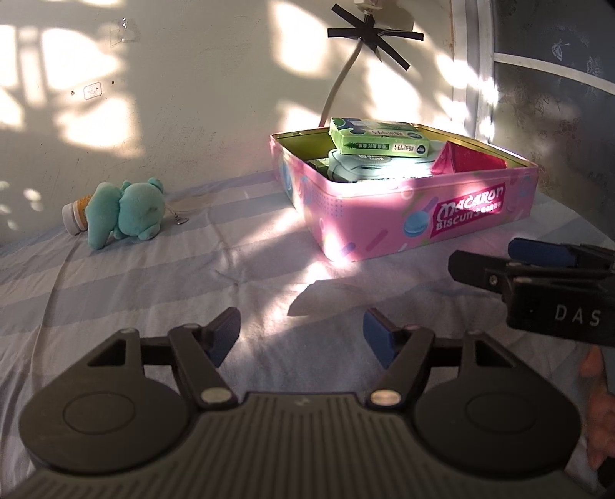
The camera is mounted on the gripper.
### Ranking pixel (255,210) and pixel (326,329) by distance from the camera, which comes out farther?
pixel (255,210)

### Ranking pixel (195,161) and pixel (150,209) by distance from the camera, which comes out farther?
pixel (195,161)

### Ranking pixel (432,69) and pixel (97,168) by distance from the camera, which comes out farther?
pixel (432,69)

### Give me the range from the camera to pixel (269,65). Measure in millimetres. Roughly is fine. Say it as you would aloud.
four hundred twenty-five millimetres

### distance pixel (326,329) and pixel (269,65)
Measure in millimetres. Roughly is fine. Say it as you would aloud.
four hundred forty-four millimetres

### how far is it pixel (255,210) to pixel (195,161)
Measure in millimetres. Roughly is fine. Say it as you would aloud.
one hundred ninety-nine millimetres

